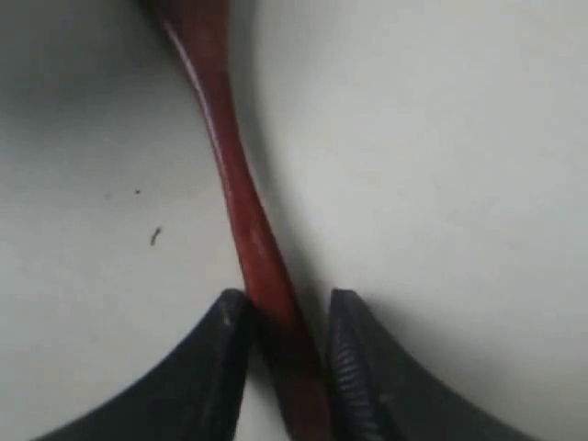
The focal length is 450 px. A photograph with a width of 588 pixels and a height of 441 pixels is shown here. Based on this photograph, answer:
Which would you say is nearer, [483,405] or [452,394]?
[452,394]

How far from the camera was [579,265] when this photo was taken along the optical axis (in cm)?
13.4

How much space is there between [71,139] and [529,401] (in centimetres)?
14.8

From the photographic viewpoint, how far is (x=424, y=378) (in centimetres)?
7.7

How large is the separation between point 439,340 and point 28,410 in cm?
11.2

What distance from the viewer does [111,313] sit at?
0.390 ft

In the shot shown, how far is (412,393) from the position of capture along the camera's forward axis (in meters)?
0.072

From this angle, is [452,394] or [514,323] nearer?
[452,394]

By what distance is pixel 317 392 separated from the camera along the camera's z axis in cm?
11.5

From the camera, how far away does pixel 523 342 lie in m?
0.134

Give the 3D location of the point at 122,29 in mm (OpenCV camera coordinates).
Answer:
(-43, -43, 115)

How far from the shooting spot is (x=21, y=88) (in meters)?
0.113

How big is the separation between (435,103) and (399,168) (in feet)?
0.068

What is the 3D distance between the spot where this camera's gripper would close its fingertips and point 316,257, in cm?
1.8

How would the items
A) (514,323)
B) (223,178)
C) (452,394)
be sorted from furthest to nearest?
(514,323), (223,178), (452,394)

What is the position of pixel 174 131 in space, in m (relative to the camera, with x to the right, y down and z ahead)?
(-0.031, -0.018, 0.118)

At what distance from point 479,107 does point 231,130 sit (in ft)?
0.228

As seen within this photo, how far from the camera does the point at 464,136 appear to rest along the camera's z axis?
12.8cm

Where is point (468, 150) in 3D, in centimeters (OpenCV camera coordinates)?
(4.9, -1.5, 12.8)

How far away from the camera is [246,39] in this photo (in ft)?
0.390

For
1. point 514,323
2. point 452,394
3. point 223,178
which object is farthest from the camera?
point 514,323

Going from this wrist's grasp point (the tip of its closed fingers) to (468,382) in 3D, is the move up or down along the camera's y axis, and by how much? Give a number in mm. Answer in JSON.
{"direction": "down", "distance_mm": 20}

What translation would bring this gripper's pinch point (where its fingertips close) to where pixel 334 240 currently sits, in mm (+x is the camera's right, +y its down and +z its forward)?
(12, -21, 5)

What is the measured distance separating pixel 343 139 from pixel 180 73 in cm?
4.6

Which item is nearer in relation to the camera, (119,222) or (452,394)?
(452,394)

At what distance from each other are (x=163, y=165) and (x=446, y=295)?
86mm

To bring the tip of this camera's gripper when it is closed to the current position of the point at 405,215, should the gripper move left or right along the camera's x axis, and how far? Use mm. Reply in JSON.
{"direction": "right", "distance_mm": 32}
